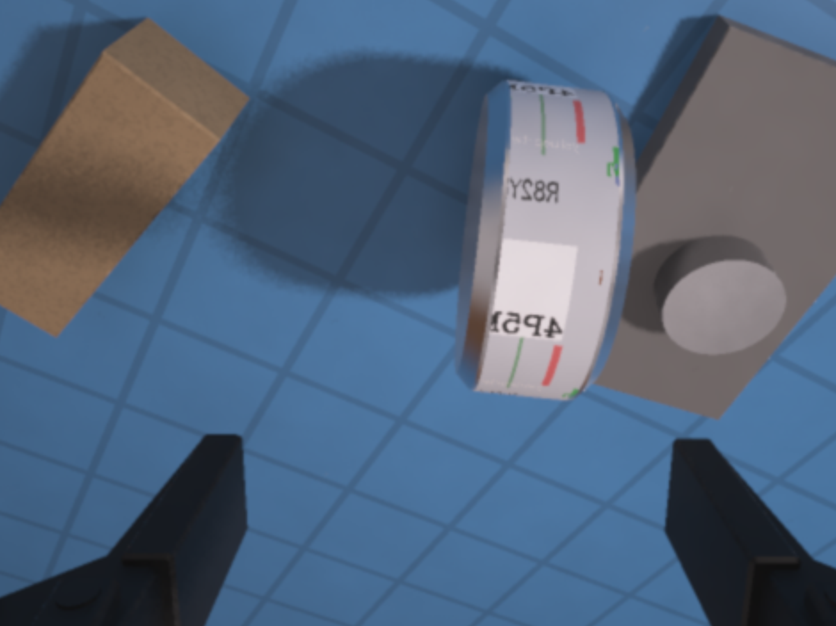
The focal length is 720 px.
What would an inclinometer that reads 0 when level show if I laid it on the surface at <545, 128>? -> About 70 deg
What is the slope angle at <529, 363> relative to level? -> About 11 deg
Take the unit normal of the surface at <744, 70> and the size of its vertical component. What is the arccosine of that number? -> About 0 deg
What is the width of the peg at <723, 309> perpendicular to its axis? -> About 4 cm
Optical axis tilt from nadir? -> About 39 deg
